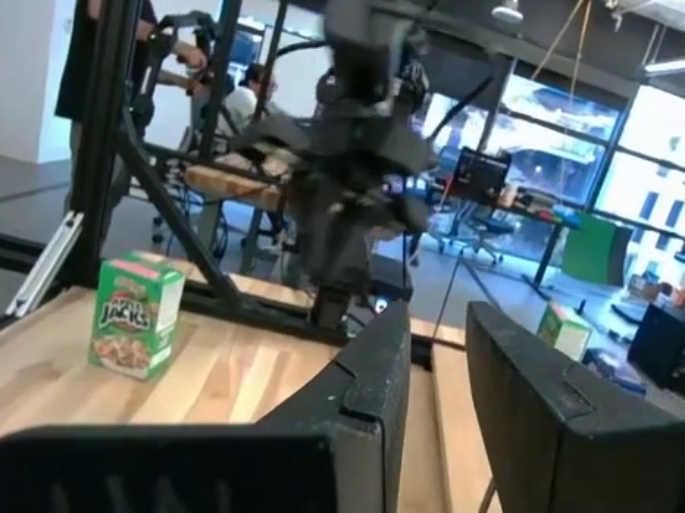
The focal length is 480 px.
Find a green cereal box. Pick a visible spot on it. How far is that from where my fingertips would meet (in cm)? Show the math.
Where the fingertips would meet: pixel (450, 326), depth ≈ 10.9 cm
Green cereal box: pixel (138, 284), depth ≈ 50.5 cm
Ahead = object depth − fingertip depth = 50.5 − 10.9 = 39.6 cm
Right of the fingertips ≈ -28.9 cm
Down from the fingertips ≈ 2.3 cm
Distance = √(ahead² + right² + down²) = √(39.6² + (-28.9)² + 2.3²) = 49.1 cm
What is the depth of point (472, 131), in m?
4.478
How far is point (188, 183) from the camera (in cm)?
165.1
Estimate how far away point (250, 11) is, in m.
4.036
